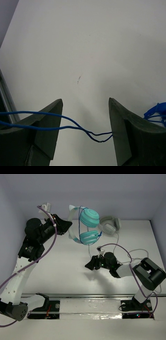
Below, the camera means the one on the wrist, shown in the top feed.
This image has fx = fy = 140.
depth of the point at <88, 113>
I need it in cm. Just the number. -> 20.4
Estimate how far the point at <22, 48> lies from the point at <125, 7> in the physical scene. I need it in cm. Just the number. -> 31.3
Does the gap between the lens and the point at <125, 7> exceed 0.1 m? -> yep
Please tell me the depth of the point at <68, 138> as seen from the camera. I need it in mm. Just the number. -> 223
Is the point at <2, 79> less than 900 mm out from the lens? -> yep
